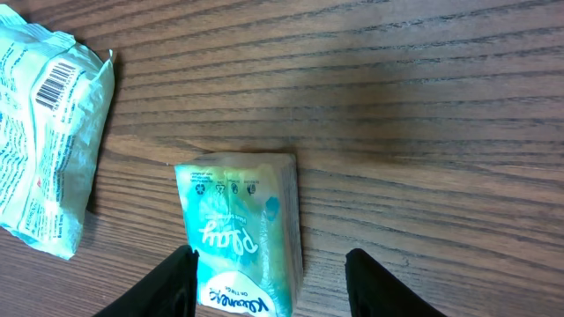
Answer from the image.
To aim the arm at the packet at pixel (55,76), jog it 11.0 centimeters to the left and 5.0 centimeters up.
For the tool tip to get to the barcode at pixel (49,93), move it 11.2 centimeters to the left, 4.2 centimeters up and 6.6 centimeters forward.
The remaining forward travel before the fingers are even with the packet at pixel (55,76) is 7.0 centimeters.
